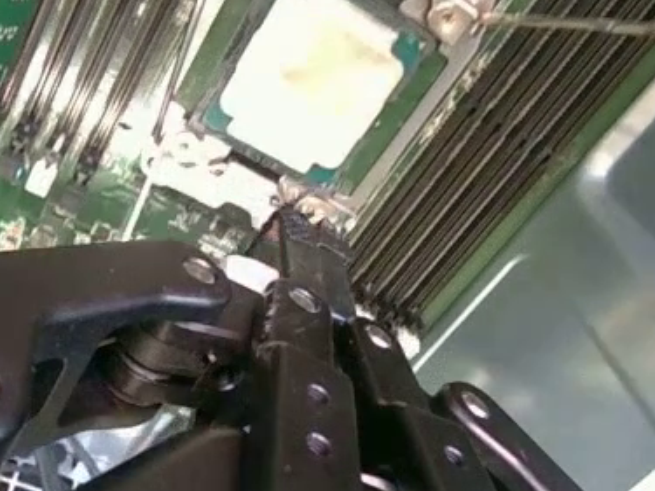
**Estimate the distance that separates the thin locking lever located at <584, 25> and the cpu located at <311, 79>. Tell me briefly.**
~7.9 centimetres

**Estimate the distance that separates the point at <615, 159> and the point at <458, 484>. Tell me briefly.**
~16.9 centimetres

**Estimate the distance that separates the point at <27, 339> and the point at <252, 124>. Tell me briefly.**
~14.1 centimetres

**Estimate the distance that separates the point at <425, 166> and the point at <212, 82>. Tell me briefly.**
~7.3 centimetres

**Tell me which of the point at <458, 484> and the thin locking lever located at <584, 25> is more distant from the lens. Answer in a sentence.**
The thin locking lever located at <584, 25> is the more distant one.

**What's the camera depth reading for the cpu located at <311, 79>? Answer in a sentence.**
The depth is 20.4 centimetres.

